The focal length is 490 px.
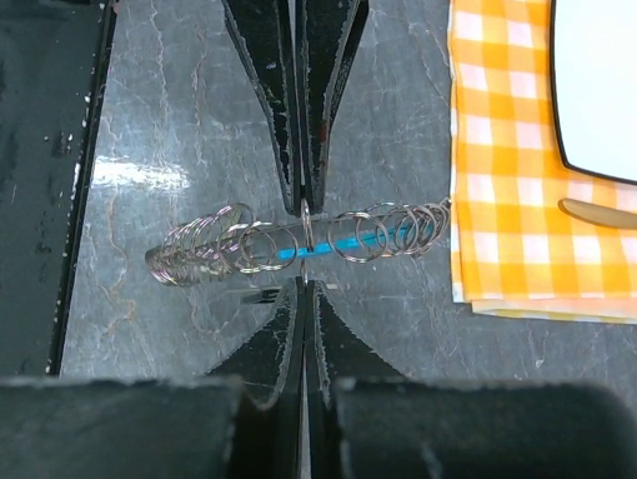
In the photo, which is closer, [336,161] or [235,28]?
[235,28]

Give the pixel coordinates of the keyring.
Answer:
(340, 240)

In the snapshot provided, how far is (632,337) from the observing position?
0.44 metres

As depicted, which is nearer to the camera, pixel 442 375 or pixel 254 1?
pixel 254 1

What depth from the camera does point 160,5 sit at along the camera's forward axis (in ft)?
1.23

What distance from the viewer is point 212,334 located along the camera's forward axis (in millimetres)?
352

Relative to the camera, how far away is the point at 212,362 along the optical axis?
349 millimetres

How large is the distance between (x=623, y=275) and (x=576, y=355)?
8.6 cm

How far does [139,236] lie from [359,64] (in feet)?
0.74

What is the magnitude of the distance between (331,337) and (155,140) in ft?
0.99

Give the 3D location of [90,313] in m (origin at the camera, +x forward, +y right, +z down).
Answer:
(0.334, -0.157, 0.051)

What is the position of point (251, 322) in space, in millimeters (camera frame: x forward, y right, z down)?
(359, -49, 60)

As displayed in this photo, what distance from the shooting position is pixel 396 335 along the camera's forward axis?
1.263ft

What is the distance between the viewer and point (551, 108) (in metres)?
0.44

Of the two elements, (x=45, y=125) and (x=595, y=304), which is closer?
(x=45, y=125)

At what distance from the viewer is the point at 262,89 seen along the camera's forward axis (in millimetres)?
133

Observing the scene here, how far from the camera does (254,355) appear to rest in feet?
0.30

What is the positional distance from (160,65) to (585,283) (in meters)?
0.40
